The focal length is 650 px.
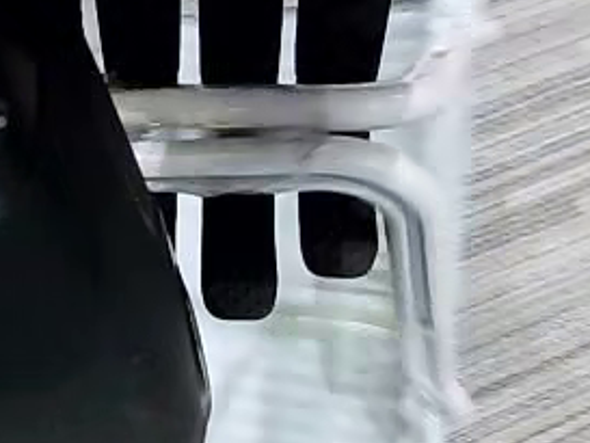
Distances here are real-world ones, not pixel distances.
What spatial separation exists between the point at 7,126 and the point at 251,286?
77 mm

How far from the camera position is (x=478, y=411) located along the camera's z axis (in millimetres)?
643

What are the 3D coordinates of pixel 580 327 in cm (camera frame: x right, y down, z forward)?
(27.1, 10.1, 69.0)

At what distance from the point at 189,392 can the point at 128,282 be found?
2.5cm

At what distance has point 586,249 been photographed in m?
0.727

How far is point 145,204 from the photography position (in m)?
0.074

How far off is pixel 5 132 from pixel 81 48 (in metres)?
0.015

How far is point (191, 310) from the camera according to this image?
0.285 feet

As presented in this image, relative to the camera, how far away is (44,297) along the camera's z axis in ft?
0.211

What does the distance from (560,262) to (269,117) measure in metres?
0.675

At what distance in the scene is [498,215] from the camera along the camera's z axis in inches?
28.95

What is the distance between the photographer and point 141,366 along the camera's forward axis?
7.9cm

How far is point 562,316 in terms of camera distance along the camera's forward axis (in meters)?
0.693

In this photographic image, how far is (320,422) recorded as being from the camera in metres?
0.389

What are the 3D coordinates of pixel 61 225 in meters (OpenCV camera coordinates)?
(-0.023, 0.000, 0.062)

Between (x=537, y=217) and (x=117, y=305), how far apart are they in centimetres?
72.0

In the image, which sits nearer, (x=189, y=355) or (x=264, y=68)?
(x=189, y=355)

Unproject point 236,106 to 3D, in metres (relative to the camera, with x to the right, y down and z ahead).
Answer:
(-0.009, -0.018, 0.101)

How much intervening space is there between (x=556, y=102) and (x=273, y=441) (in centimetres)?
59.3
